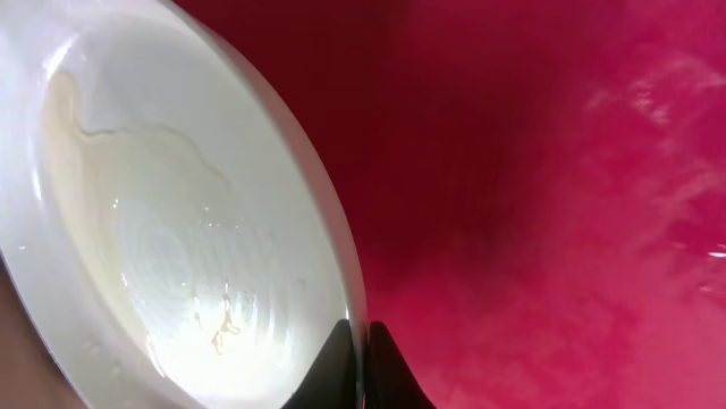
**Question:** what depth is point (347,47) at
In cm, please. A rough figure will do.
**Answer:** 11 cm.

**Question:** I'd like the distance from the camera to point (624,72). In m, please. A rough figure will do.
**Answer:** 0.08 m.

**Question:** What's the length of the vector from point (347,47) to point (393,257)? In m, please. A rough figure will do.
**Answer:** 0.07 m.

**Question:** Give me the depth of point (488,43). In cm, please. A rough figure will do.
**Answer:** 9 cm.

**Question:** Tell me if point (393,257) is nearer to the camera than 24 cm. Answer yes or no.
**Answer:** Yes.

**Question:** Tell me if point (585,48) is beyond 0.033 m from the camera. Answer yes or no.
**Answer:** Yes.

